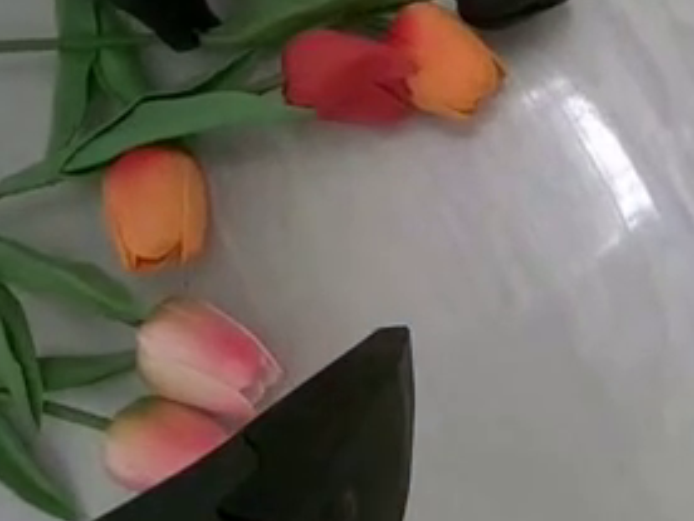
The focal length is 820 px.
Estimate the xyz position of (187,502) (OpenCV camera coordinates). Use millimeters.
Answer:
(-11, 18, 64)

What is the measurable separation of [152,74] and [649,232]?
200 mm

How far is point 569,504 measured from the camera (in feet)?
0.92

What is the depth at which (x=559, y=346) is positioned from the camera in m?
0.29

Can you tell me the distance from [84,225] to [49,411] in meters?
0.07

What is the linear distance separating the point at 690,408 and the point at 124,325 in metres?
0.21

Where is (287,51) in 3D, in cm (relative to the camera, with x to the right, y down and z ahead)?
(-1.9, -7.2, 28.5)

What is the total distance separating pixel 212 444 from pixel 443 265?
0.328ft

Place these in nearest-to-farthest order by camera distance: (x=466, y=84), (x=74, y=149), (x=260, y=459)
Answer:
(x=260, y=459) → (x=466, y=84) → (x=74, y=149)

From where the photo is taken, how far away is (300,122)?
0.32 meters

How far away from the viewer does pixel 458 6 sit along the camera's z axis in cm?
29.7

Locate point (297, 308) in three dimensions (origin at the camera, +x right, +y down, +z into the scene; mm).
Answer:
(-17, 17, 311)

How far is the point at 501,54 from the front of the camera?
304mm

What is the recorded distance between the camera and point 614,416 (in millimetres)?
280

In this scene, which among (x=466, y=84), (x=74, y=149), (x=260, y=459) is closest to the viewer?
(x=260, y=459)

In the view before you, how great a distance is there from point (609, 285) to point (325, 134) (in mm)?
122

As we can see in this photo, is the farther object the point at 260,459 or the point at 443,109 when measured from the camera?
the point at 443,109

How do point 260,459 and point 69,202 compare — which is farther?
point 69,202

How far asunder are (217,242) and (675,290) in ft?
0.56

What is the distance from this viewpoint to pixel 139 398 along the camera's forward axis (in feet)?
0.98

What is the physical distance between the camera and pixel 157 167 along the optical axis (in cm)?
30.0

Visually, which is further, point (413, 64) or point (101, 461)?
point (101, 461)

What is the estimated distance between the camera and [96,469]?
321mm
